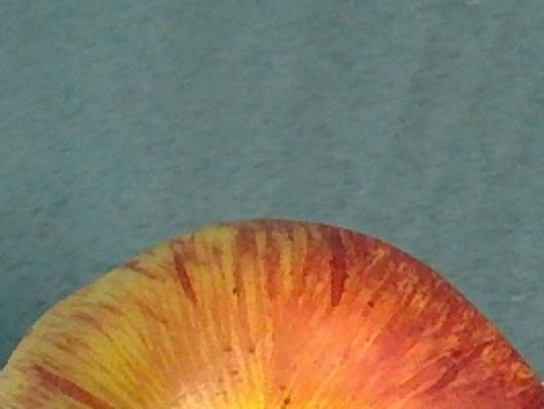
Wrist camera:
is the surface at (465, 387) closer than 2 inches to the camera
no
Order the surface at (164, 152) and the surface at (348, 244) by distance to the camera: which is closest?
the surface at (348, 244)
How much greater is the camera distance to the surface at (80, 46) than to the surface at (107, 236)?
2.8 inches
